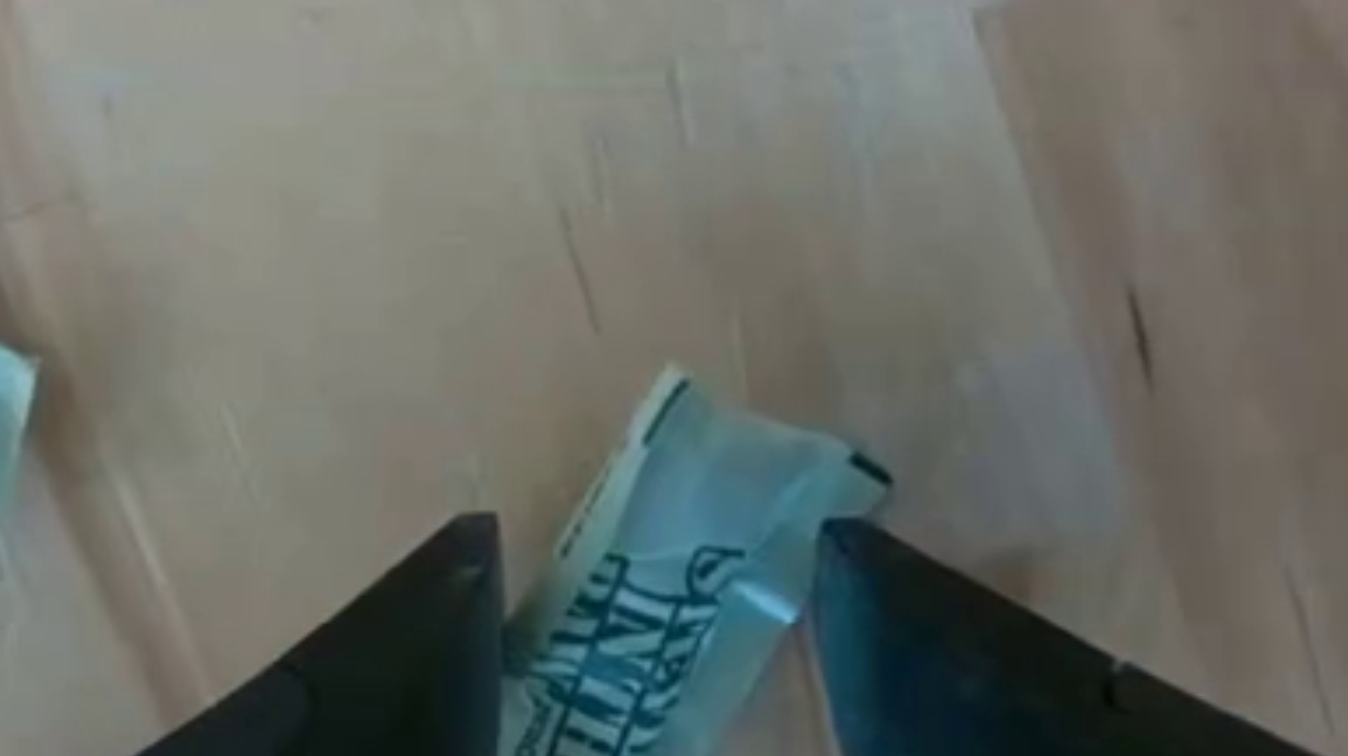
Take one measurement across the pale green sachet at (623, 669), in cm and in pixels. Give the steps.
Real size: about 2.2 cm
Endpoints: (523, 607), (719, 729)
Apparent size = sqrt((719 - 523)^2 + (729 - 607)^2) = 231 px
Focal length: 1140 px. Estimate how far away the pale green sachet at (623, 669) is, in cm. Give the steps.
Depth = focal length * real size / apparent size = 1140 * 2.2 / 231 = 10.9 cm
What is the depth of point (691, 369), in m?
0.11
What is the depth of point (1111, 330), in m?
0.10
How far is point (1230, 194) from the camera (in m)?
0.10
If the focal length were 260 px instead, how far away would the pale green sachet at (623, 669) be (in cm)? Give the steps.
Depth = focal length * real size / apparent size = 260 * 2.2 / 231 = 2.5 cm
